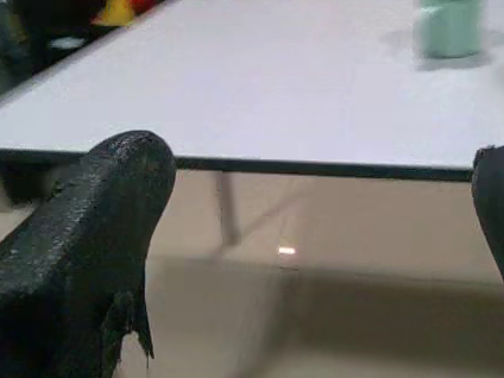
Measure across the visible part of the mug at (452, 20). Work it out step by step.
Actual span ≈ 7.0 cm
Edges: (417, 20), (480, 20)
Span in the image = 480 − 417 = 63 px
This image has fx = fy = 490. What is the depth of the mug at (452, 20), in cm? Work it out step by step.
Distance = focal length × actual span ÷ span in the image = 490 × 7.0 ÷ 63 = 54.4 cm
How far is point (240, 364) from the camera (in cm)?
91.8
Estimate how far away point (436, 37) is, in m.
0.570
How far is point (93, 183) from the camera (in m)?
0.074
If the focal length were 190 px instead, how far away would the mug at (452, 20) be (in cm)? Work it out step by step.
Distance = focal length × actual span ÷ span in the image = 190 × 7.0 ÷ 63 = 21.1 cm
